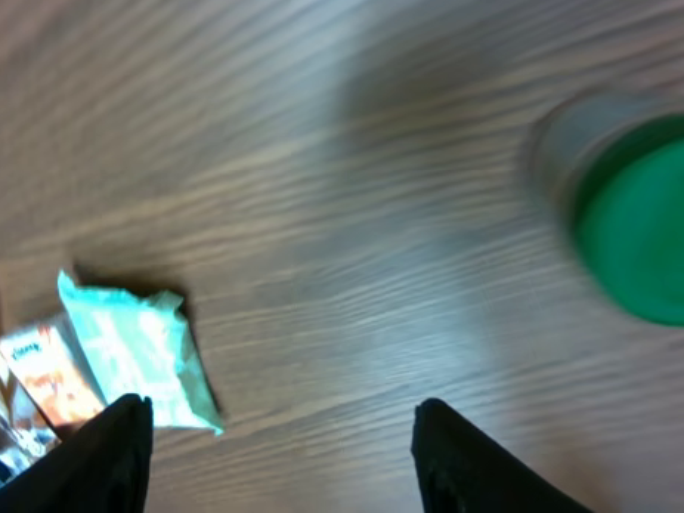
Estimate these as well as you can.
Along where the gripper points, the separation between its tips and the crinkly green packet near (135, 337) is 16.3 cm.
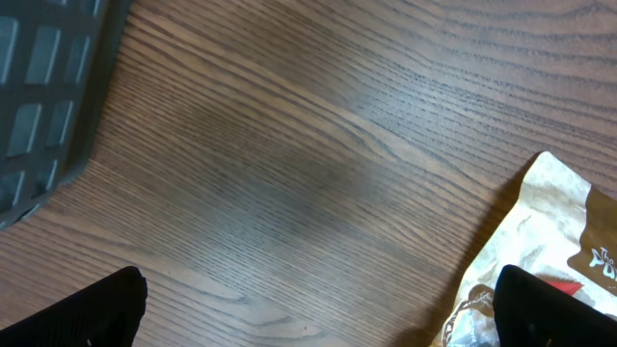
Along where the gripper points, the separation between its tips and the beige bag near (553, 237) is 8.3 cm.
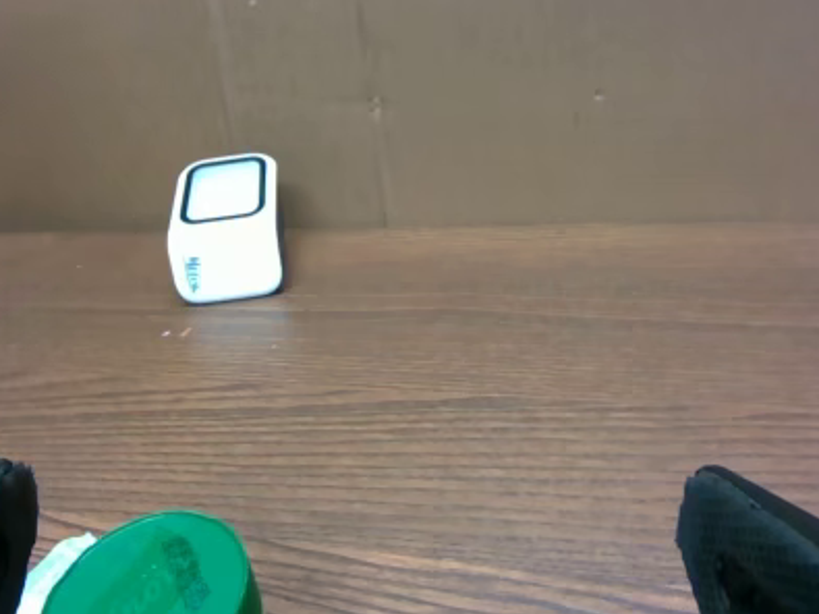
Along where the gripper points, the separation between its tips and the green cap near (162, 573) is 8.1 cm.
